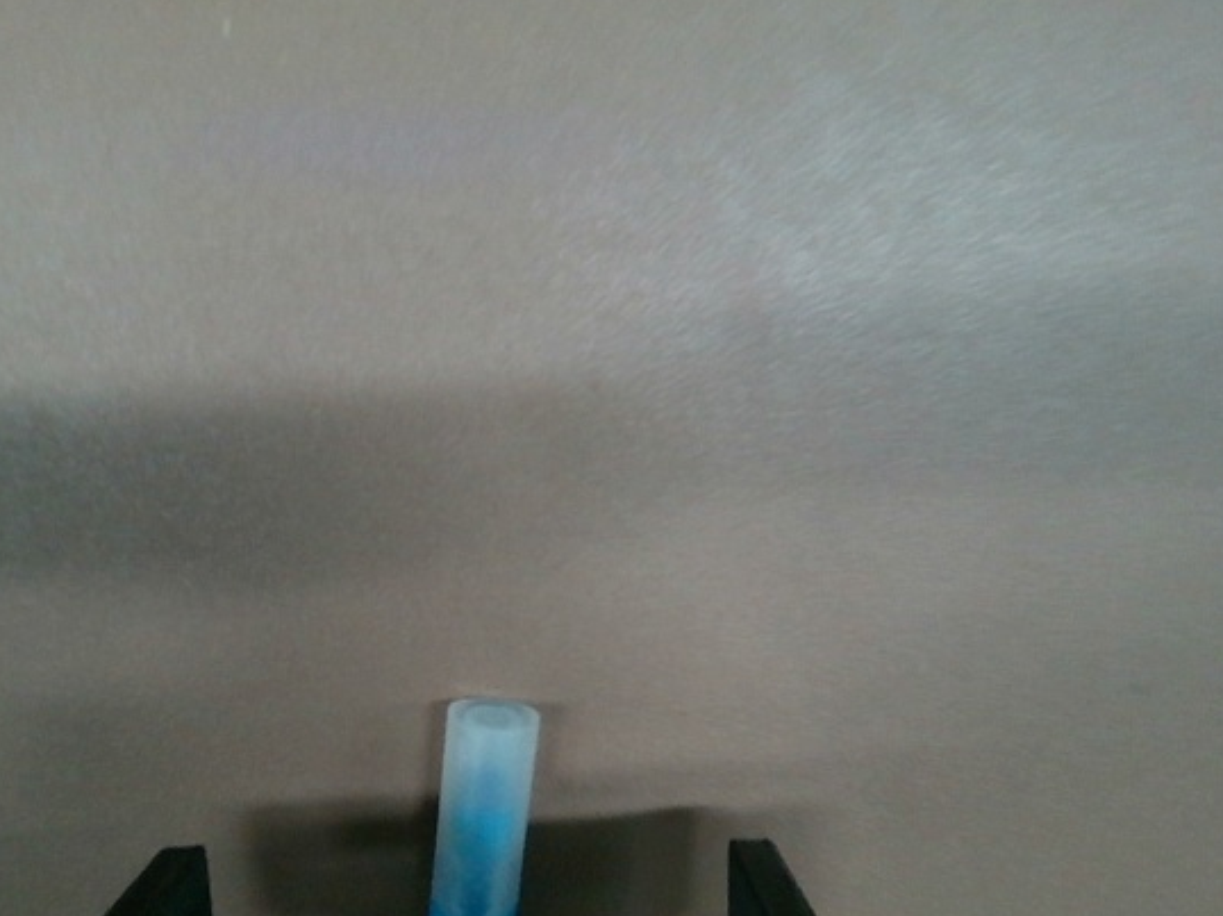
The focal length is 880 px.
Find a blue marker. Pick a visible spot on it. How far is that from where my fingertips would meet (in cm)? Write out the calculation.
Where the fingertips would meet: at (470, 858), depth ≈ 16.4 cm
Blue marker: at (489, 751), depth ≈ 14.4 cm
Ahead = object depth − fingertip depth = 14.4 − 16.4 = -2.0 cm
Right of the fingertips ≈ 0.4 cm
Down from the fingertips ≈ -2.5 cm
Straight-line distance = √(ahead² + right² + down²) = √((-2.0)² + 0.4² + (-2.5)²) = 3.2 cm
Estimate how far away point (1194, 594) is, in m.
0.15
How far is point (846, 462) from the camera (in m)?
0.14
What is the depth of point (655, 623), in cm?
14.4
